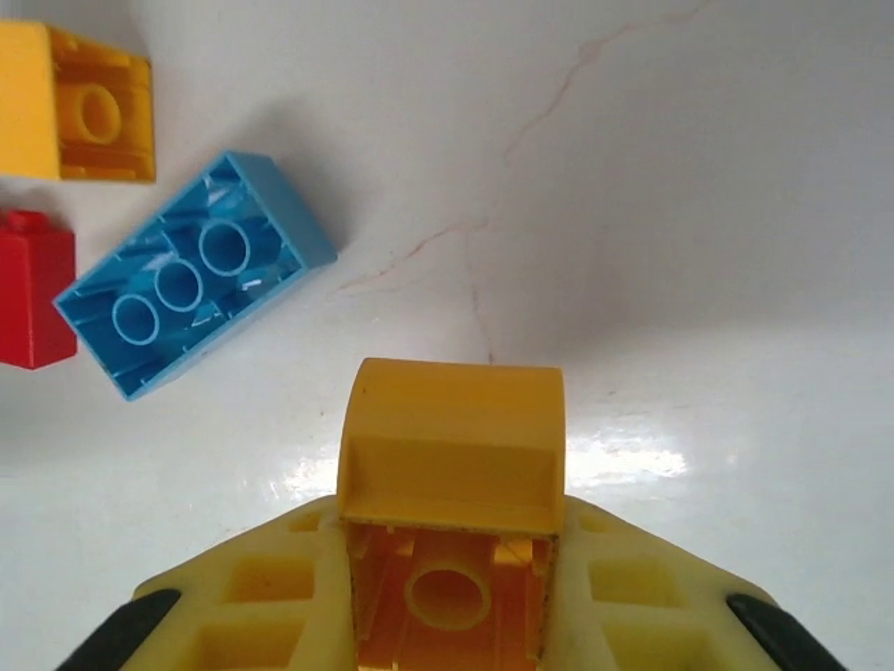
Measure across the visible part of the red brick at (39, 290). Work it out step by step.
Physical span: about 4.4 cm
Edge pixels: (39, 213), (39, 368)
Span in the image = 368 - 213 = 155 px
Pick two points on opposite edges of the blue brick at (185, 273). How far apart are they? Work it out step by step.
Physical span: about 6.6 cm
Edge pixels: (86, 345), (297, 194)
Span in the image = sqrt((297 - 86)^2 + (345 - 194)^2) = 259 px
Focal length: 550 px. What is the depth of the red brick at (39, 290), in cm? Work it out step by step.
Distance = focal length * physical span / span in the image = 550 * 4.4 / 155 = 15.6 cm
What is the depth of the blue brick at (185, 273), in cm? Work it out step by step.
Distance = focal length * physical span / span in the image = 550 * 6.6 / 259 = 14.0 cm
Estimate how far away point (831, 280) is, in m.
0.12
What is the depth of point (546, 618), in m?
0.07
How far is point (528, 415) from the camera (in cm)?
7.9
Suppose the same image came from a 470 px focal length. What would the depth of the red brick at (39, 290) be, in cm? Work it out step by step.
Distance = focal length * physical span / span in the image = 470 * 4.4 / 155 = 13.3 cm
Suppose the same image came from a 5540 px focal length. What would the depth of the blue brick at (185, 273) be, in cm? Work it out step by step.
Distance = focal length * physical span / span in the image = 5540 * 6.6 / 259 = 141.2 cm
